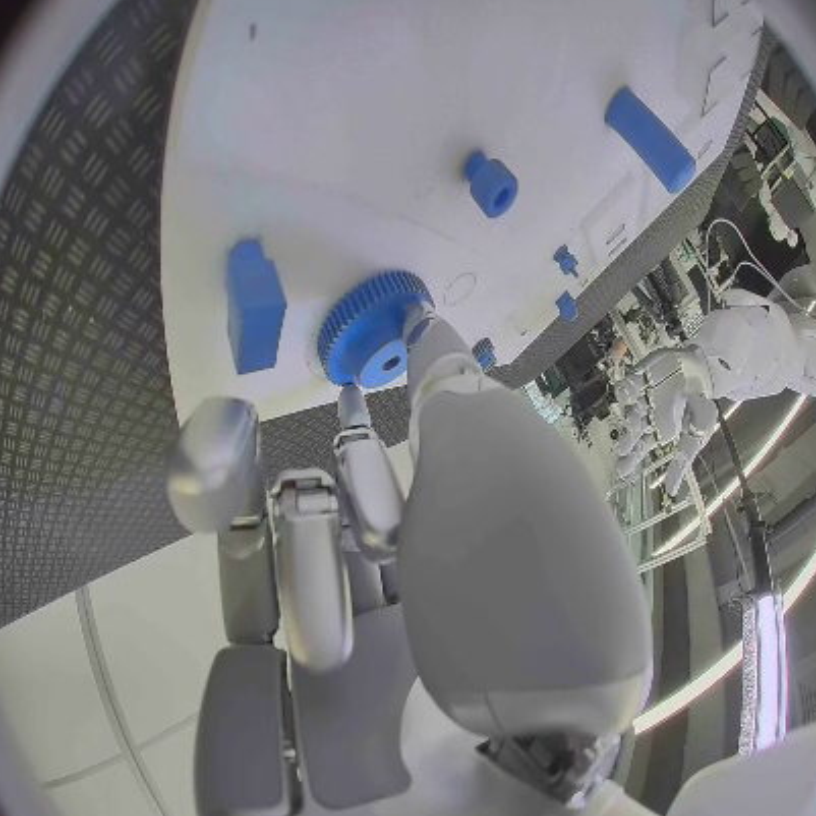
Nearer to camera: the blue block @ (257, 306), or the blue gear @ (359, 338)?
blue block
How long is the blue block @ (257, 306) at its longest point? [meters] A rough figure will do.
0.03
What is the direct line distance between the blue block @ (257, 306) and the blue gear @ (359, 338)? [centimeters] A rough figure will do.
6
